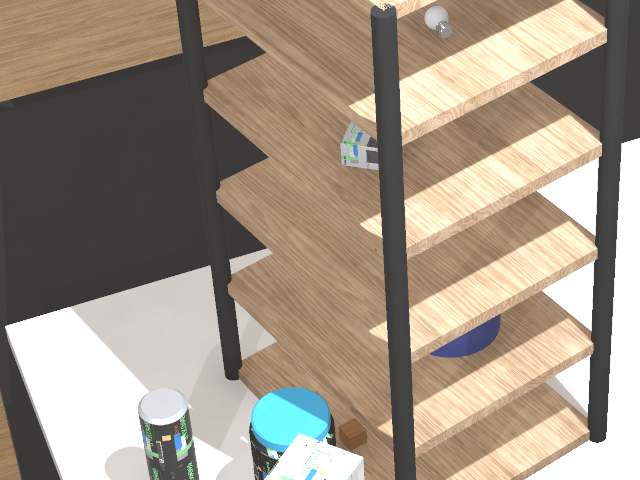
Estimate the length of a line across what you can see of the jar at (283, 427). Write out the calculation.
Physical span: about 8.8 cm
Edges: (250, 443), (328, 407)
Span in pixels = sqrt((328 - 250)^2 + (443 - 407)^2) = 86 px
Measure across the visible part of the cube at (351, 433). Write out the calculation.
Physical span: about 2.8 cm
Edges: (346, 422), (358, 445)
Span in pixels = sqrt((358 - 346)^2 + (445 - 422)^2) = 26 px
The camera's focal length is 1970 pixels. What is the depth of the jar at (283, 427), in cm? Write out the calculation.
Distance = focal length * physical span / span in pixels = 1970 * 8.8 / 86 = 201.6 cm
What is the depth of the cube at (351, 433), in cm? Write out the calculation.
Distance = focal length * physical span / span in pixels = 1970 * 2.8 / 26 = 212.2 cm
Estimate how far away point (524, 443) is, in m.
2.157
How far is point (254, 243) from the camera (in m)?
2.654
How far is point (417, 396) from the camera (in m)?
2.034
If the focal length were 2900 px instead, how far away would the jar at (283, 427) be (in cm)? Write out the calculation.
Distance = focal length * physical span / span in pixels = 2900 * 8.8 / 86 = 296.7 cm
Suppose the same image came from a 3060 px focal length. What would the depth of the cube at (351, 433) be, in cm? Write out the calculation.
Distance = focal length * physical span / span in pixels = 3060 * 2.8 / 26 = 329.5 cm
